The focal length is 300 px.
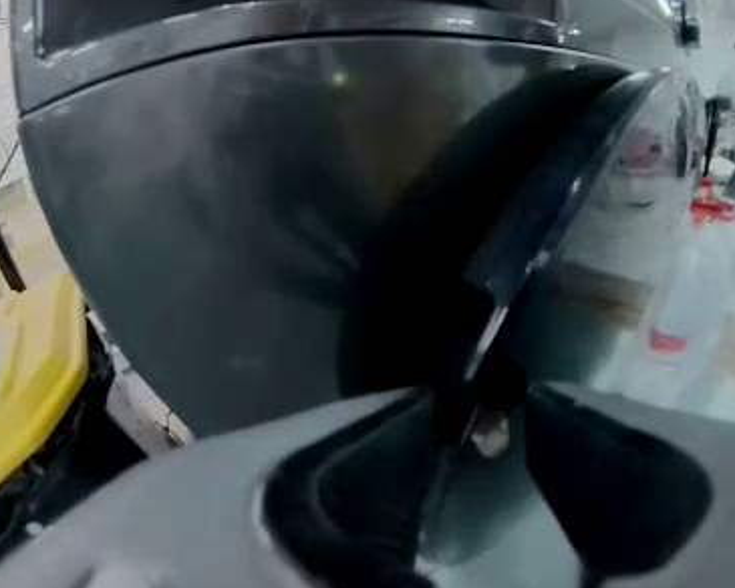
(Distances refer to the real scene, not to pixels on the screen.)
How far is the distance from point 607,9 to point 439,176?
0.152 m

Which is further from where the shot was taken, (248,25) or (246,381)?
(246,381)

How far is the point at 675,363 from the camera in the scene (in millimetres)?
414

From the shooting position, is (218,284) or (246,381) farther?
(246,381)

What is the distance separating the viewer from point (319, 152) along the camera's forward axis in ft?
0.306

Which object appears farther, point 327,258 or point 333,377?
point 333,377

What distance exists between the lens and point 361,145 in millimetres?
96

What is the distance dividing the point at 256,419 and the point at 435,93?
0.157 m

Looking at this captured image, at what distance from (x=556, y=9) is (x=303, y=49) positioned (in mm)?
119

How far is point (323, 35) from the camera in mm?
75

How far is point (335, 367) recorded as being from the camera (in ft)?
0.471

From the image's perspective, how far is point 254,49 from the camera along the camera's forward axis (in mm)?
72

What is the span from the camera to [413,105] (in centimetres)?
9.4

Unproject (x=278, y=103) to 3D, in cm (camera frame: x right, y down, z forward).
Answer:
(-3.0, -5.4, 8.2)

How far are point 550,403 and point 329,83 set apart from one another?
118mm

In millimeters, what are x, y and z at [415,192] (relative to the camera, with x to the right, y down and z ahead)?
(18, -39, 113)

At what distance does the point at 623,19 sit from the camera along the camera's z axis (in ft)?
0.304

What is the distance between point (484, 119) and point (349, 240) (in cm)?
7.5

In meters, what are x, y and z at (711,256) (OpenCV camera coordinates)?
(0.618, -0.039, 0.321)

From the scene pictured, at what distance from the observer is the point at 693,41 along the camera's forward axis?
0.392 ft

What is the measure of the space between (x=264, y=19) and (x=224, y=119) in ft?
0.101
